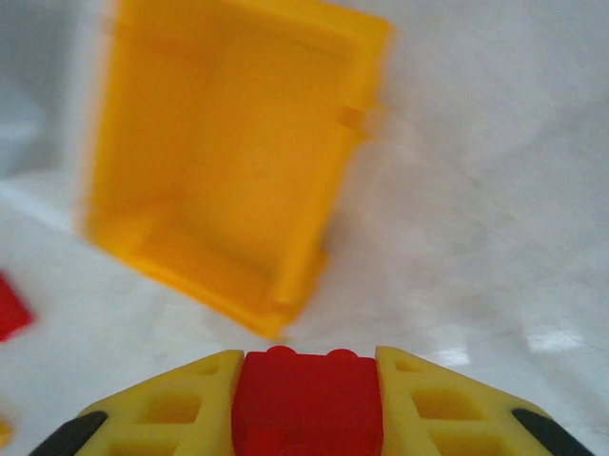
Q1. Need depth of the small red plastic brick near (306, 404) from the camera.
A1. Its depth is about 2.8 in.

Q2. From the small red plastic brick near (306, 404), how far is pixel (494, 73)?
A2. About 7.4 in, straight-line.

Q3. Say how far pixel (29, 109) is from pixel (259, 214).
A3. It's about 8.1 in.

